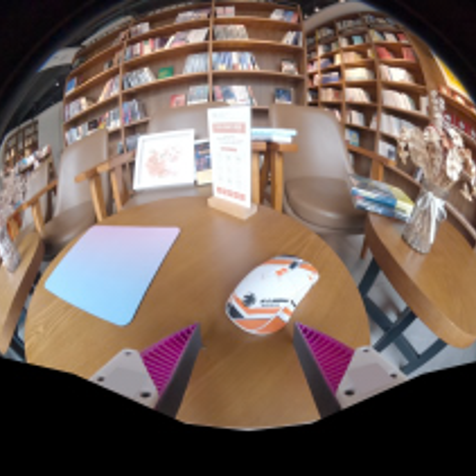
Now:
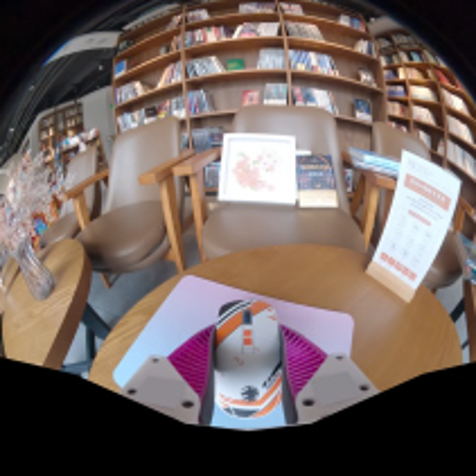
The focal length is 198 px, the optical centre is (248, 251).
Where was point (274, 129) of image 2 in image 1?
[179, 126]
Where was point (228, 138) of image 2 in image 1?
[142, 139]
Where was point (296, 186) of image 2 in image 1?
[194, 168]
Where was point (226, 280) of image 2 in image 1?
[112, 224]
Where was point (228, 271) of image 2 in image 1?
[115, 220]
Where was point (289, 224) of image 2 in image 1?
[183, 197]
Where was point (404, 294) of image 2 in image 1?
[239, 213]
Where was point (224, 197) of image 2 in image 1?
[138, 186]
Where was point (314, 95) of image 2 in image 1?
[233, 91]
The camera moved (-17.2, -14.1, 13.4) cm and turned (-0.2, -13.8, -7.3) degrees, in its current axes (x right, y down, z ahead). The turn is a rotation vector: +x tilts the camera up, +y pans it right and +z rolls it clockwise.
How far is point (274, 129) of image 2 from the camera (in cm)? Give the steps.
Match in image 1: (179, 126)
Lens distortion: too large to triangulate
Depth ≈ 70.1 cm
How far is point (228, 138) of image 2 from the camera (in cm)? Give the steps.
Match in image 1: (142, 139)
Lens distortion: too large to triangulate
Depth ≈ 68.9 cm
